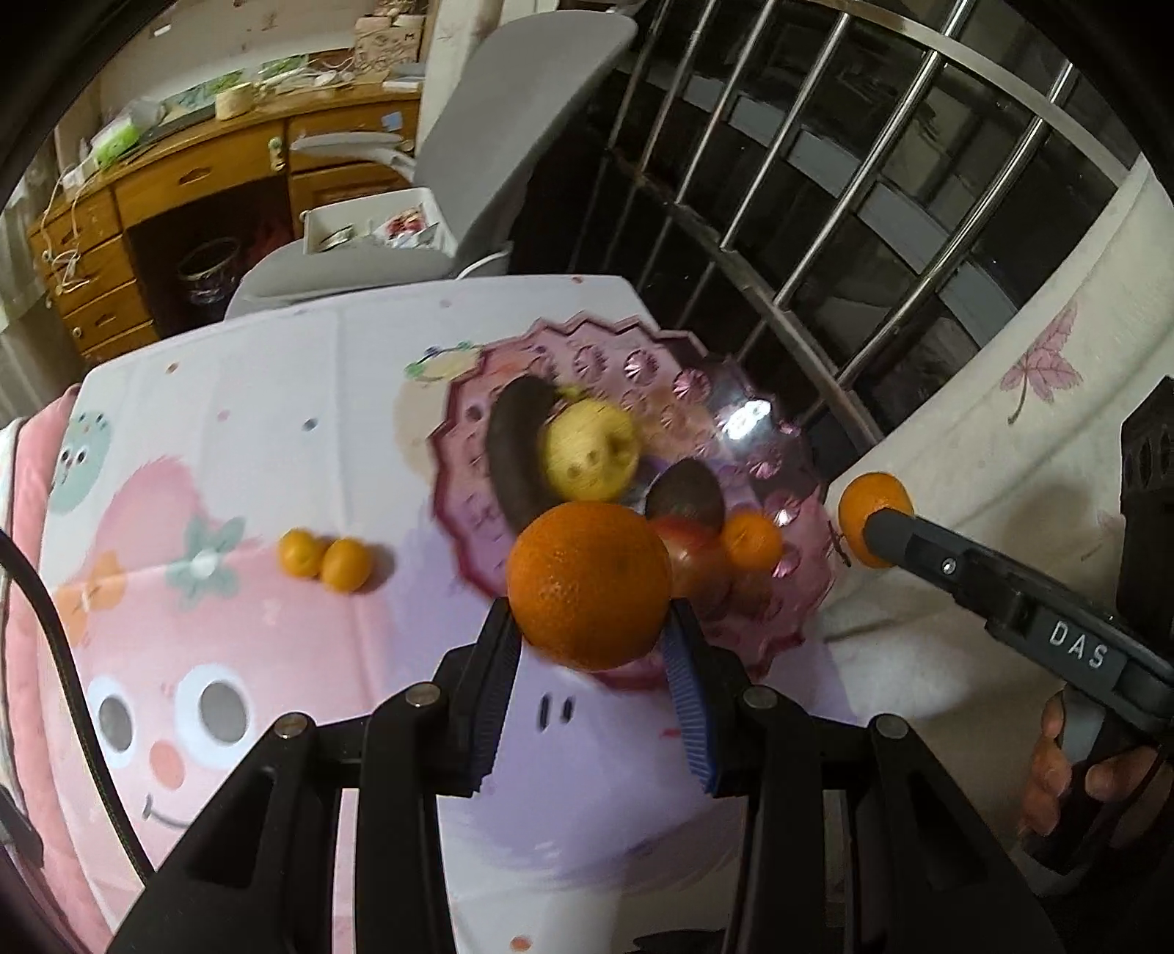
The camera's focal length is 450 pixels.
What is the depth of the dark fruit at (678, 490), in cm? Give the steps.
Actual span ≈ 5.1 cm
Endpoints: (651, 485), (724, 500)
Apparent span = √((724 − 651)² + (500 − 485)²) = 75 px
Depth = focal length × actual span / apparent span = 450 × 5.1 / 75 = 30.6 cm
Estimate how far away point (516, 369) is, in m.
0.302
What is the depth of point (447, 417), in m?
0.253
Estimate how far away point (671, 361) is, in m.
0.351
